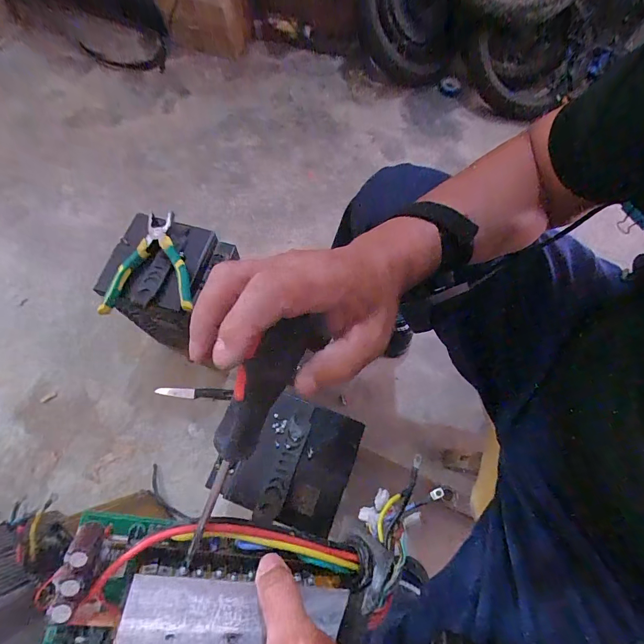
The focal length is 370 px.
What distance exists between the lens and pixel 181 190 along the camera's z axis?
97.5 centimetres

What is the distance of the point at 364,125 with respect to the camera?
106.5 cm

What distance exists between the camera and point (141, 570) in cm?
25.5

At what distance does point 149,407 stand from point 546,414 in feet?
2.330

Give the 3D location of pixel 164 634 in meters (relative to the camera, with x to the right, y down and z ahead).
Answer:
(-0.100, 0.198, 0.233)

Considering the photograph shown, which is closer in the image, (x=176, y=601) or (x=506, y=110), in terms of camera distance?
(x=176, y=601)

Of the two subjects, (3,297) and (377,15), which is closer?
(3,297)

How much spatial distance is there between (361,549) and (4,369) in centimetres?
84.8

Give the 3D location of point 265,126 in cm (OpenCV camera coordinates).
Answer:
(-15.5, -53.4, 100.5)

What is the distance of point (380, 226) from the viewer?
300 millimetres

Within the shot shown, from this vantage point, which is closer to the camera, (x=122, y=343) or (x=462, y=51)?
(x=122, y=343)

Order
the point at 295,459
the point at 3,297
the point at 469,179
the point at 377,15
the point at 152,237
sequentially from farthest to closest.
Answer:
1. the point at 377,15
2. the point at 3,297
3. the point at 152,237
4. the point at 295,459
5. the point at 469,179

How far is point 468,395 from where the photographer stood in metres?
0.768

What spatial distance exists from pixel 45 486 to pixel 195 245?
563 millimetres

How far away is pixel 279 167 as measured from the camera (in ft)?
3.245

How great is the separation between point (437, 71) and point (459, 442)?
1064 mm

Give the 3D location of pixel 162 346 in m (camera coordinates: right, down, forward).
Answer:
(-0.345, 0.054, 0.794)

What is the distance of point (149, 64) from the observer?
1.127m

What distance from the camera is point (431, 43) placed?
105.3 cm

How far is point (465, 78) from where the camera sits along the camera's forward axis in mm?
1112

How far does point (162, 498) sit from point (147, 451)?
94mm

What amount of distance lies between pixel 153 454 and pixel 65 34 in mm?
1230

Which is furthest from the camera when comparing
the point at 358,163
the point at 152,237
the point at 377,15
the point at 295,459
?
the point at 377,15
